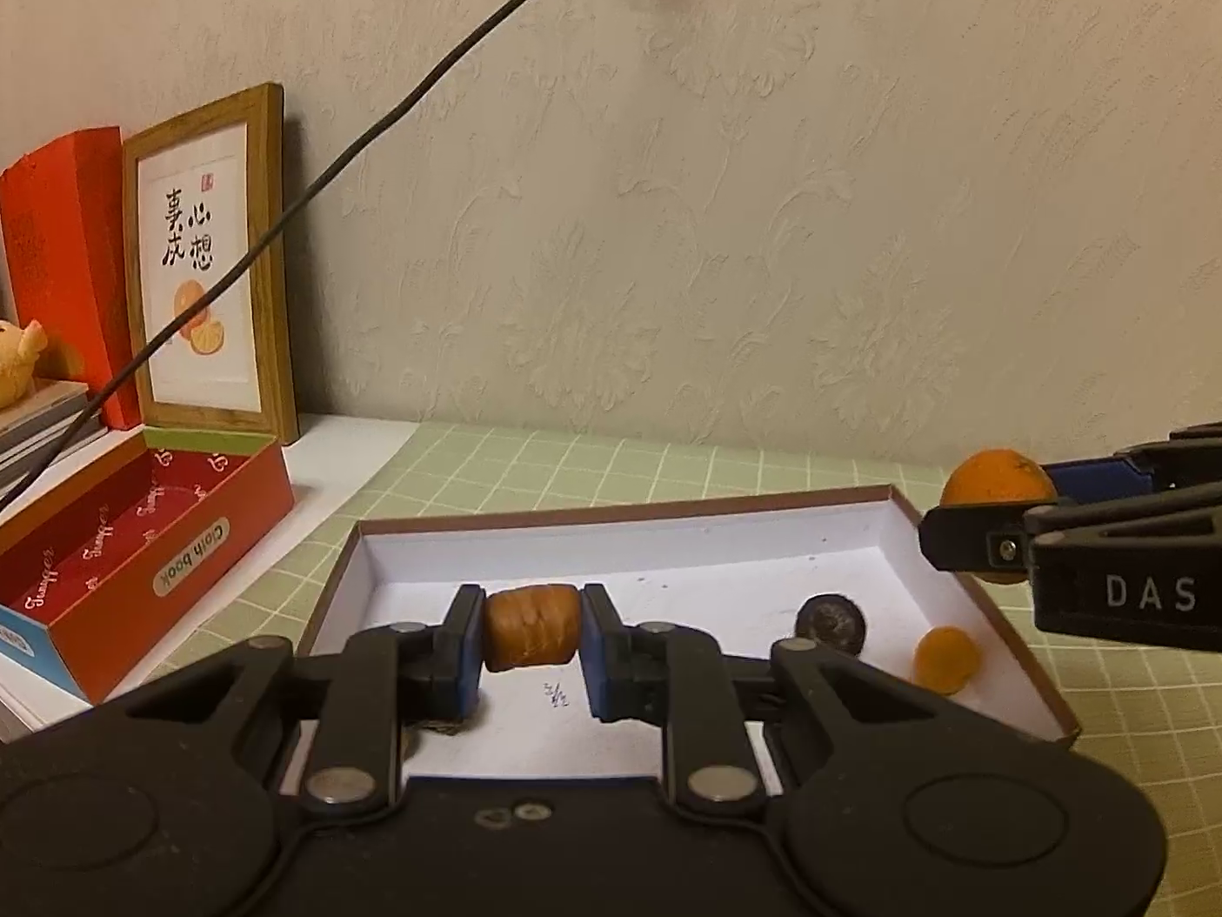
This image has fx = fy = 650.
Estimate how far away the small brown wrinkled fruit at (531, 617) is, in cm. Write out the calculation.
Real span ≈ 1.8 cm
Opposite edges: (529, 586), (535, 665)
Span in pixels = √((535 − 529)² + (665 − 586)²) = 79 px
Depth = focal length × real span / span in pixels = 650 × 1.8 / 79 = 14.8 cm
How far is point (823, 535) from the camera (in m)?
0.37
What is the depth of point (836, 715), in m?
0.07
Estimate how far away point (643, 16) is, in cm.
41.5
